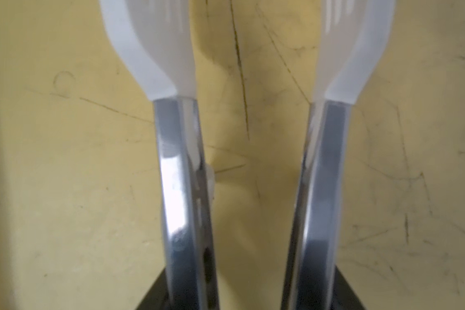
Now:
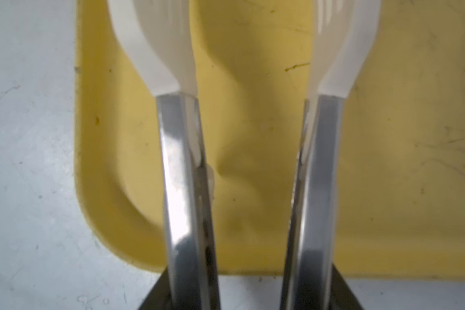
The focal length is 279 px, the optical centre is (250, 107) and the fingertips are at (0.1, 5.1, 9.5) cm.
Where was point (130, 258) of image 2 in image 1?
out of view
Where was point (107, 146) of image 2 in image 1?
[1, 283]
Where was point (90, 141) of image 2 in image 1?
out of view
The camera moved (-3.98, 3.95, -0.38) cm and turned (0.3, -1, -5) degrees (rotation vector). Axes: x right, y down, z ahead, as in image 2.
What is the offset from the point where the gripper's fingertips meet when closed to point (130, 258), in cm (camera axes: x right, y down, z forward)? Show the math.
Same point in image 1: out of view, so can't triangulate
Depth by eye ~ 10.5 cm
Right of the camera ~ -4.5 cm
Down from the camera ~ 5.3 cm
Offset = (right, down, depth) - fingertips = (-4.5, 5.3, 10.5) - (0.1, 5.1, 9.5) = (-4.6, 0.2, 1.0) cm
If I closed now, would that point be between the fingertips? maybe
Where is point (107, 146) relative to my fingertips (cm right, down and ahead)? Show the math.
Same point in image 1: (1, 283)
Lens distortion: small
Without the rotation = (1, 283) rotated by (-0.3, 1, 5) degrees = (-5, 260)
Parallax in y = 260 - 146 = 114 px
Pixels from centre = 260 - 107 = 153 px
Depth = (focal length * move down - pixels from centre * move ahead) / parallax = (279 * 3.95 - 153 * (-0.38)) / 114 = (1102.05 - (-58.14)) / 114 = 1160.19 / 114 = 10.2 cm
Right of the camera = (x - centre x) * depth / focal length = (107 - 250) * 10.2 / 279 = -5.2 cm
Down from the camera = (y - centre y) * depth / focal length = (146 - 107) * 10.2 / 279 = 1.4 cm
Offset = (right, down, depth) - fingertips = (-5.2, 1.4, 10.2) - (0.1, 5.1, 9.5) = (-5.3, -3.7, 0.7) cm
If I closed now, would that point be between the fingertips? no
